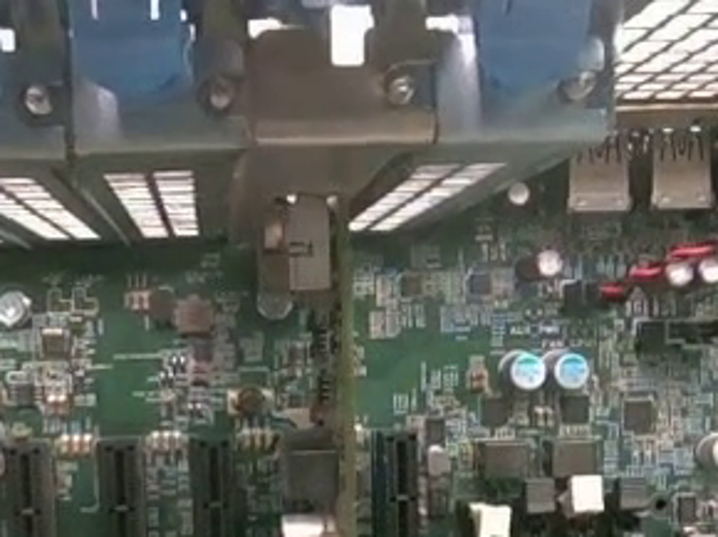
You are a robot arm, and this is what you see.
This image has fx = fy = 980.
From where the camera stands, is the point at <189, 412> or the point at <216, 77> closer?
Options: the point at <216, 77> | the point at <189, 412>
the point at <216, 77>
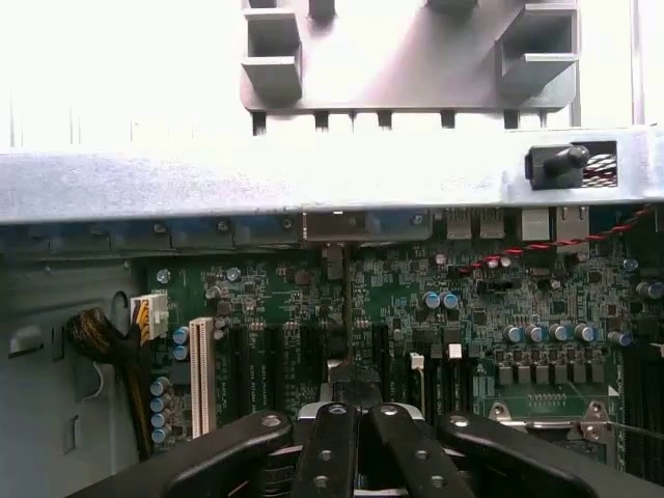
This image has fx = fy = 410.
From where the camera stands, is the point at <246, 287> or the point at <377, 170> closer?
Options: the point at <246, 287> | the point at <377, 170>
the point at <377, 170>
